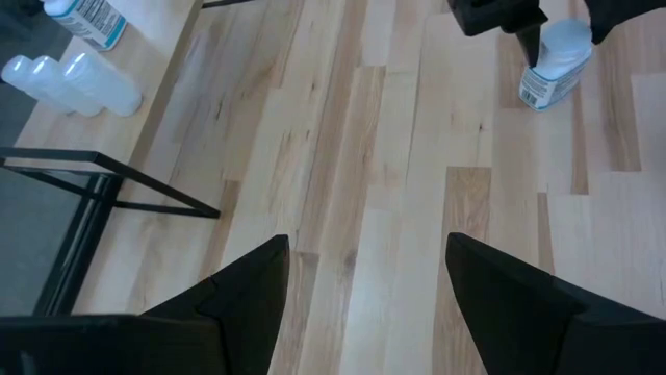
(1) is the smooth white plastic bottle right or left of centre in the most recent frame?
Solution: Left.
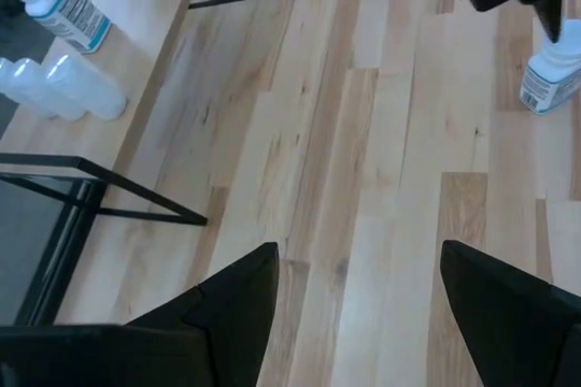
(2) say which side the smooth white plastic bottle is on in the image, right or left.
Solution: Left.
